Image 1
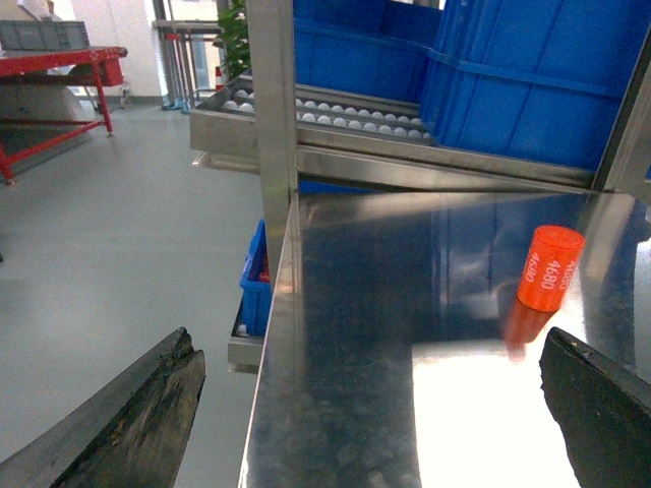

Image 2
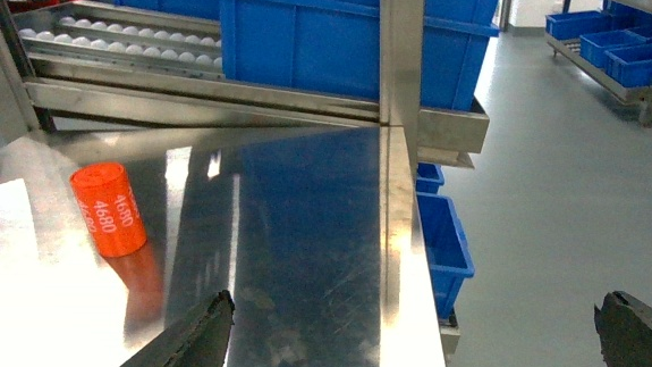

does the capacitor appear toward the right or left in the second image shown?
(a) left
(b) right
a
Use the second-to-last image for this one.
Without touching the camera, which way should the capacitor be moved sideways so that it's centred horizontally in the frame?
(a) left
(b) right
a
